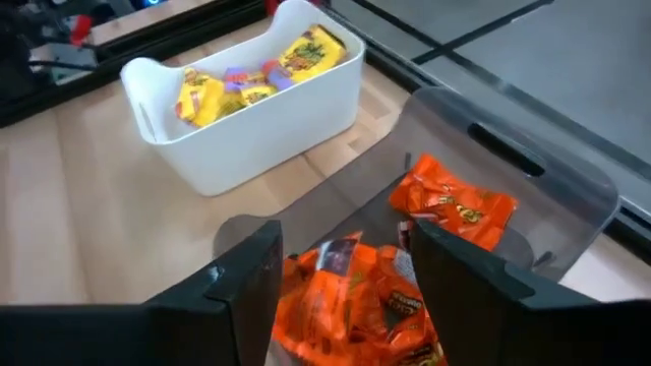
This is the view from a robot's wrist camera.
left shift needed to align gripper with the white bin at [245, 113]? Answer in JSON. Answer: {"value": true}
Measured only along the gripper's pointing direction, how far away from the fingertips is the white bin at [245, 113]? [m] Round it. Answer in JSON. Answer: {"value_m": 0.16}
